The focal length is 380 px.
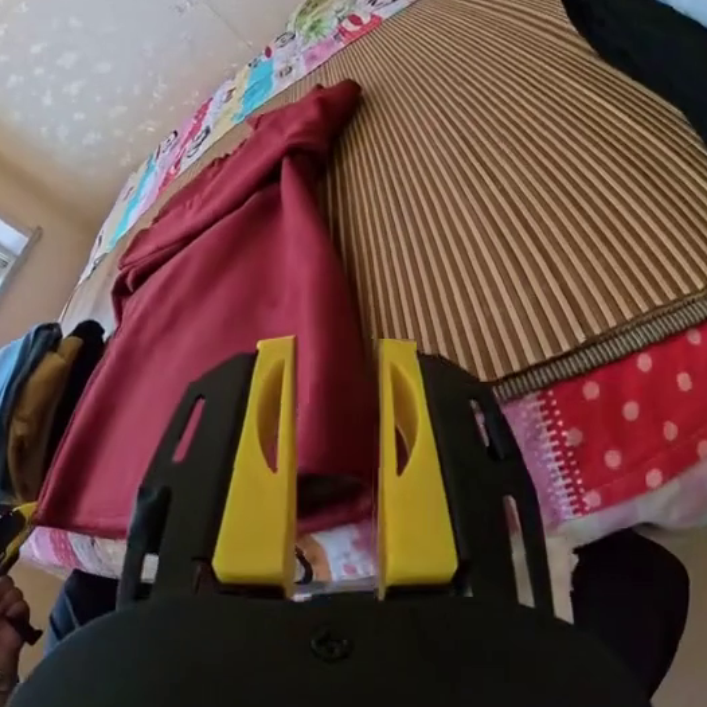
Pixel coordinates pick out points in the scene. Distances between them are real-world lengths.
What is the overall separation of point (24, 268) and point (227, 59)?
1761 mm

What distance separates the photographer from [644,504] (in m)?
0.183

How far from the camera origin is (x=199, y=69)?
160.3 centimetres

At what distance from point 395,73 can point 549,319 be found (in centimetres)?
59.6

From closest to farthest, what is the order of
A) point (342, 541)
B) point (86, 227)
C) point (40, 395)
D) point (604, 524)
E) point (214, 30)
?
1. point (604, 524)
2. point (342, 541)
3. point (40, 395)
4. point (214, 30)
5. point (86, 227)

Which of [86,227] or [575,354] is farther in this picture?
[86,227]

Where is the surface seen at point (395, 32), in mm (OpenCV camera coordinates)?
(111, -753, 703)

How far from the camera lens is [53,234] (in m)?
1.974

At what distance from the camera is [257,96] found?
1.135m

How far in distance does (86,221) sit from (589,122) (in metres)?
2.926

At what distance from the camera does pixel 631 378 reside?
0.192m

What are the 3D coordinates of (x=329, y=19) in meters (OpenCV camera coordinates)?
(-0.070, -1.271, 1.109)

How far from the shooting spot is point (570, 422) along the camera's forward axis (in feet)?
0.670

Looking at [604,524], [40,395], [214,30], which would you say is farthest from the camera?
[214,30]

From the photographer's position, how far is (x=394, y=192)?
15.50 inches

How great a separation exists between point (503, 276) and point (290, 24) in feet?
6.148

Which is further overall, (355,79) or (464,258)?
(355,79)

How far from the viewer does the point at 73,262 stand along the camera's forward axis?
206.1 cm

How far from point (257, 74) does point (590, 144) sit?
1606mm

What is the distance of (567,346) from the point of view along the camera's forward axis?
0.217m

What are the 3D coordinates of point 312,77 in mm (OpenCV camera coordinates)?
(-103, -757, 874)

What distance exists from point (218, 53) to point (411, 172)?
77.03 inches

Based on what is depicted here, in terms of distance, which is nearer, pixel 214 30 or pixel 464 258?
pixel 464 258
